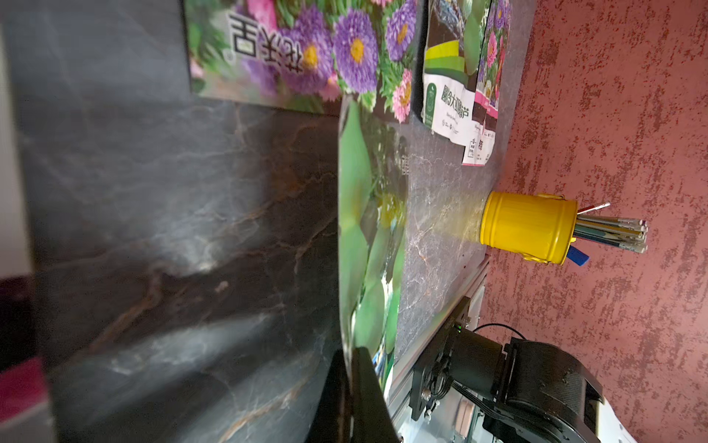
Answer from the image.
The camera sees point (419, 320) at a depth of 248 mm.
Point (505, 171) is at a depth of 543 mm.
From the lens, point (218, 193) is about 72 mm away.
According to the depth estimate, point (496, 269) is 576 mm from the camera.
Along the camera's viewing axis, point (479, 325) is 612 mm out.
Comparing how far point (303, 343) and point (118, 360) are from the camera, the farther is point (303, 343).
